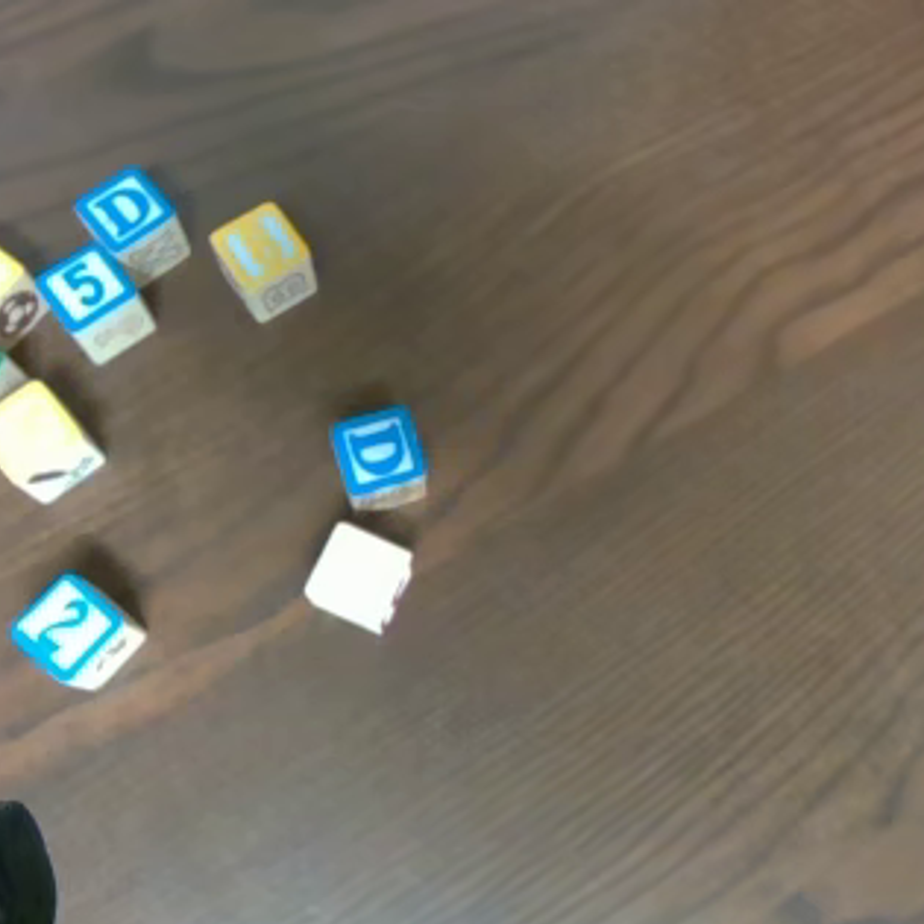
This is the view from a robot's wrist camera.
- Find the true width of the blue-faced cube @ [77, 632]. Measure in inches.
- 1.6 in
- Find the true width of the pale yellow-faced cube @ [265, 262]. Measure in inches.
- 1.3 in
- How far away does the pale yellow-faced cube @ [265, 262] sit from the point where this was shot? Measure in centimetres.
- 39.0 cm
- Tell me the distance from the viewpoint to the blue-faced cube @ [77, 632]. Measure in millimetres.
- 343 mm
